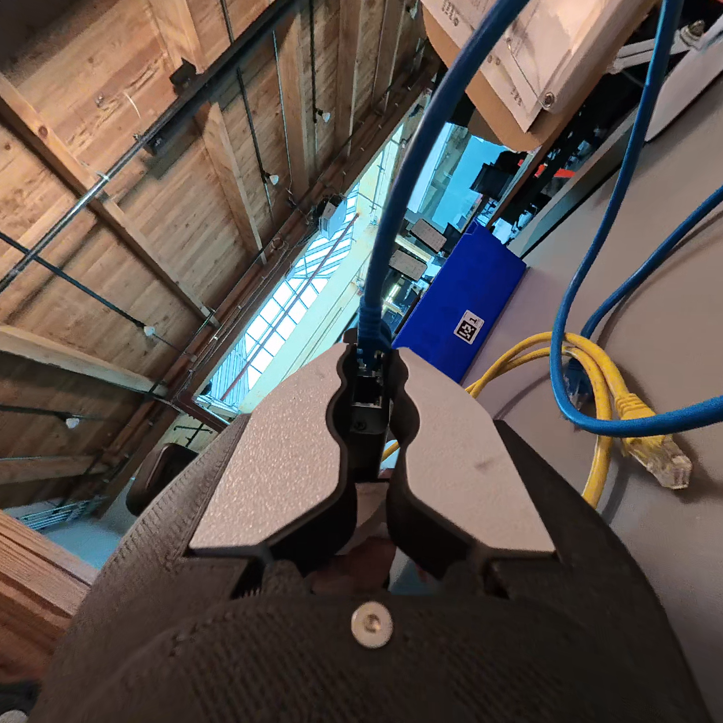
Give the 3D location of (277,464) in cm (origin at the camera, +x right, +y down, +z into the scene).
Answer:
(-1.9, 2.4, 8.0)

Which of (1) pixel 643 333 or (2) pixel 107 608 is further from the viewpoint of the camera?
(1) pixel 643 333

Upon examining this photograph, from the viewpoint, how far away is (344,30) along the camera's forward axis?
460.8 centimetres

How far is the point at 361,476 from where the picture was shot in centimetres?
16.0

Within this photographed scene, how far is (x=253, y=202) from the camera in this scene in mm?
4979

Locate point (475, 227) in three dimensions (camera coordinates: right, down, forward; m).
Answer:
(0.160, -0.184, 0.500)

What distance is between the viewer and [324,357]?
0.401 ft

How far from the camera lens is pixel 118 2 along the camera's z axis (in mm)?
2428

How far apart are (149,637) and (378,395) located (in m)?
0.100

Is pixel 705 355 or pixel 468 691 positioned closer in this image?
pixel 468 691

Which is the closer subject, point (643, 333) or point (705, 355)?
point (705, 355)

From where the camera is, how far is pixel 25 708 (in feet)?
0.919

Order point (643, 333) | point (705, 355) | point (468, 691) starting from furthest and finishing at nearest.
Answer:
1. point (643, 333)
2. point (705, 355)
3. point (468, 691)

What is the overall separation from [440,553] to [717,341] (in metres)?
0.149

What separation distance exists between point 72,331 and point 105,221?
107.9 centimetres

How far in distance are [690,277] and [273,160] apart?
550.1cm

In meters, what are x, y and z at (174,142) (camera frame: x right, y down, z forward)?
(-1.659, -1.936, 3.326)

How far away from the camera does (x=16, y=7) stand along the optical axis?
2.018m

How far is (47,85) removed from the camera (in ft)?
7.563

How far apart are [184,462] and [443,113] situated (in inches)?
8.94

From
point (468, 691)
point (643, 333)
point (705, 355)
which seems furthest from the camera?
point (643, 333)

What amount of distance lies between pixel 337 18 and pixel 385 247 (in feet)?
19.620

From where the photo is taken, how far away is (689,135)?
276 millimetres
